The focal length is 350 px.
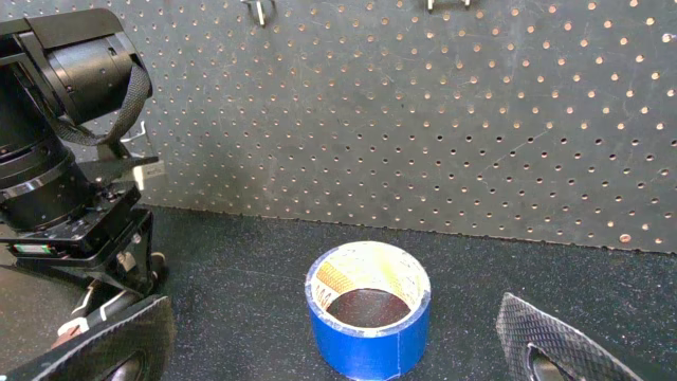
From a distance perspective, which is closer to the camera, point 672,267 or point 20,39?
point 20,39

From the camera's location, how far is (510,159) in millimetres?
323

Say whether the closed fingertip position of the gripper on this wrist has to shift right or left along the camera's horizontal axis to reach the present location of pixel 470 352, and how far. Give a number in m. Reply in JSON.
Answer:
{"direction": "right", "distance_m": 0.096}

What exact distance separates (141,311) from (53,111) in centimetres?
23.0

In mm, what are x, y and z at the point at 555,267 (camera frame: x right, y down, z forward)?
(200, 67, 314)

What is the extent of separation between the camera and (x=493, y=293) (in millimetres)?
294

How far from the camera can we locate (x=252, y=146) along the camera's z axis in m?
0.394

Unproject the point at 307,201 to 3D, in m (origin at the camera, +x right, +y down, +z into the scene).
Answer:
(-0.034, 0.009, 0.404)

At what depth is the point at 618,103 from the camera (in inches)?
11.16

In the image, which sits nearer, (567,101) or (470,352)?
(470,352)

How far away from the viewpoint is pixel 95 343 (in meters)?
0.068

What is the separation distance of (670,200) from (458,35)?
0.234 m

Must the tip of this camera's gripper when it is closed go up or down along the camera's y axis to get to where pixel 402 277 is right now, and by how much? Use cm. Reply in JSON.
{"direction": "down", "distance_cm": 3.8}

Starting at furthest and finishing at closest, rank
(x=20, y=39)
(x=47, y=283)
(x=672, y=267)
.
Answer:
(x=47, y=283), (x=672, y=267), (x=20, y=39)

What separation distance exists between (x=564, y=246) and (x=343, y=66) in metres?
0.277

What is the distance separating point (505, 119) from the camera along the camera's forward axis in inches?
12.24

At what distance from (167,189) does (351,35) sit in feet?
1.012

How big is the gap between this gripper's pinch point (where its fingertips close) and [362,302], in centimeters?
20.9

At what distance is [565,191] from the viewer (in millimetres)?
321

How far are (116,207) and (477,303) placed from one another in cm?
30.3

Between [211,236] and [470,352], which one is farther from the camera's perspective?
[211,236]

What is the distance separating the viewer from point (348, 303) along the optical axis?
11.72 inches

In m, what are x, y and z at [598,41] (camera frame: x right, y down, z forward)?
(0.206, -0.120, 0.271)

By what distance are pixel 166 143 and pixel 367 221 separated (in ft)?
0.865

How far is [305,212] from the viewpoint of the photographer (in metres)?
0.410

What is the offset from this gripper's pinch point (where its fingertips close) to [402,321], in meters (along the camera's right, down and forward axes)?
(0.042, 0.052, 0.124)

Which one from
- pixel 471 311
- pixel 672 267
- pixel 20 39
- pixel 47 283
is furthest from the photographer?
pixel 47 283
